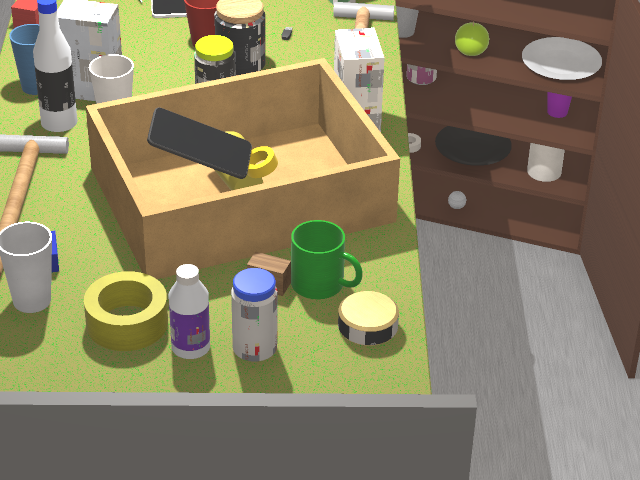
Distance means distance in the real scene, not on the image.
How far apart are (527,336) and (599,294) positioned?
8.64 inches

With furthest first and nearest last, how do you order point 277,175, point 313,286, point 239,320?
point 277,175 > point 313,286 > point 239,320

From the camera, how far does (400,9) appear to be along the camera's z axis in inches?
145.79

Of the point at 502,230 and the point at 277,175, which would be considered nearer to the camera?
the point at 277,175

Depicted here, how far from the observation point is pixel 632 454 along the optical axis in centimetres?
333.7

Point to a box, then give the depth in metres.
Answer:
(361, 68), 2.502 metres

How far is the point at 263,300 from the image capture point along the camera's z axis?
2.104 m

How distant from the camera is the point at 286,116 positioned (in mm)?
2587

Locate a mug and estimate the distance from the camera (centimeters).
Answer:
(320, 260), 223.1 centimeters

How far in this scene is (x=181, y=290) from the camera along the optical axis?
6.926 ft

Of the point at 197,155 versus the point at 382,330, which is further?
the point at 197,155

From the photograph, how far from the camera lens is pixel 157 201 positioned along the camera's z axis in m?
2.446

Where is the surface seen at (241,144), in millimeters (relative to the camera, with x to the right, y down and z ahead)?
(-120, -146, 2399)

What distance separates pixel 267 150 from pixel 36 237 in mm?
387

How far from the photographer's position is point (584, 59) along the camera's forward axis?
3689 millimetres

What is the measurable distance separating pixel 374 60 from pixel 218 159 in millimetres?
320

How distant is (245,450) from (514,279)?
2122 mm

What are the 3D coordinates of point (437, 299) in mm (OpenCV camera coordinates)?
(278, 141, 3720)

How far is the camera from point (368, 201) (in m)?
2.374
